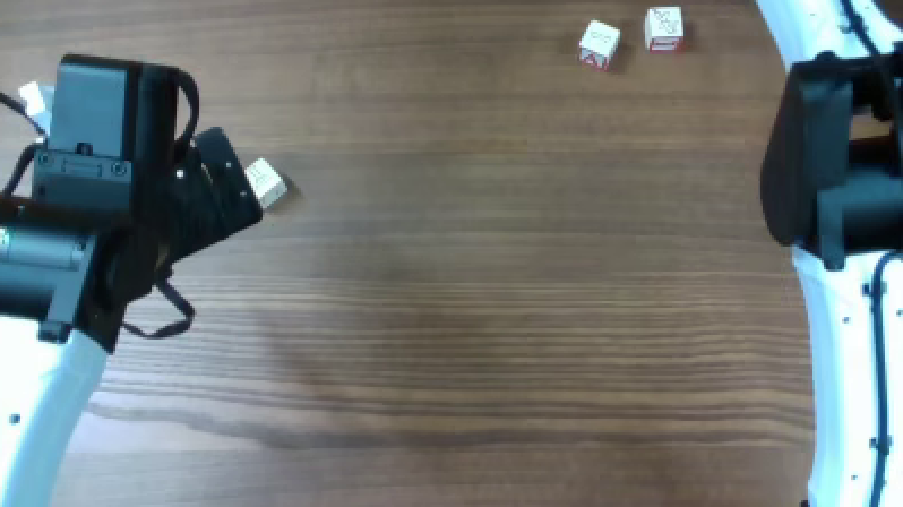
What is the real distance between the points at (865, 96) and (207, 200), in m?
0.414
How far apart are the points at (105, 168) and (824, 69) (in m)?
0.405
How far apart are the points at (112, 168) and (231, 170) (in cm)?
15.4
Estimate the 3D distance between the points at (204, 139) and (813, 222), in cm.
38.6
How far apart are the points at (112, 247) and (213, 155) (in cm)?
20.4
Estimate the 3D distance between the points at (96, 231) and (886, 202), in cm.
45.8
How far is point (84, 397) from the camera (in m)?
0.476
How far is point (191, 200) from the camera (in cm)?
64.3
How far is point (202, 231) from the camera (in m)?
0.646
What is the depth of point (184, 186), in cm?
64.2
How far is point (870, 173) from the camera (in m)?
0.633
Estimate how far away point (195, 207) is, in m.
0.644
